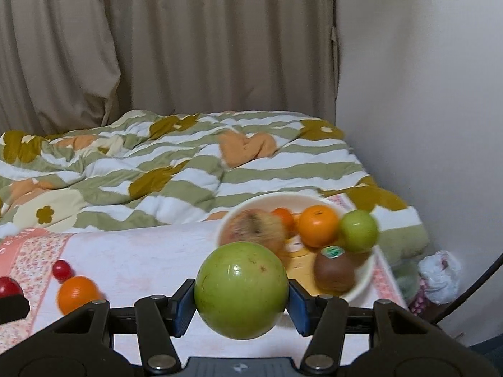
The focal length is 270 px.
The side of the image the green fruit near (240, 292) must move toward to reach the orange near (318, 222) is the right.
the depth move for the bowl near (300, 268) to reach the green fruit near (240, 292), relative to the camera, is closer
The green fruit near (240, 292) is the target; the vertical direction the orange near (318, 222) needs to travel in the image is down.
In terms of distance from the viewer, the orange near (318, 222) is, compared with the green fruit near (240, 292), farther.
